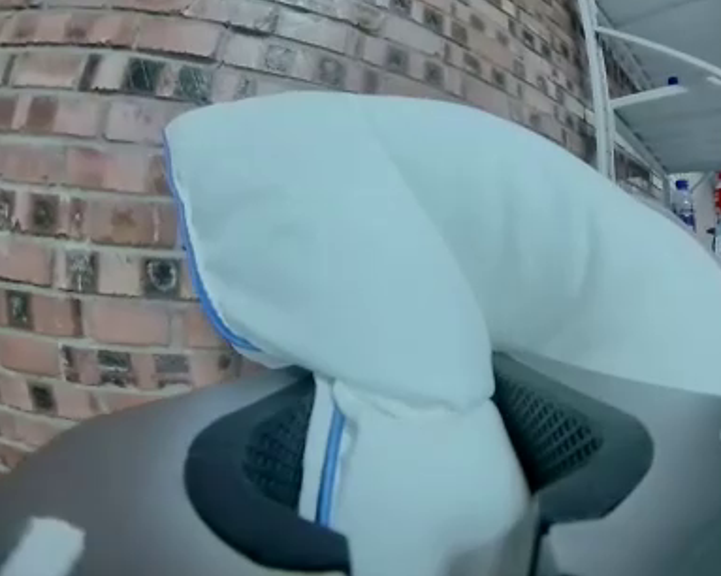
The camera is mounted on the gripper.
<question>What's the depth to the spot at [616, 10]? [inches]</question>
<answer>It's roughly 15.5 inches from the lens.</answer>
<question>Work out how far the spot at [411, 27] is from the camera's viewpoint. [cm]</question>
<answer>Estimated at 35.6 centimeters.</answer>
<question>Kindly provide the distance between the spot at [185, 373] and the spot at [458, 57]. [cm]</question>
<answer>Approximately 68.0 centimeters.</answer>
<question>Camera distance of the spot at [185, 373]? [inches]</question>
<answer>Around 14.2 inches.</answer>
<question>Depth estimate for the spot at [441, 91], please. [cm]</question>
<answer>It's 40.1 centimeters away.</answer>
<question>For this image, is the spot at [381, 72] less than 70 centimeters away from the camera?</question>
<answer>yep</answer>
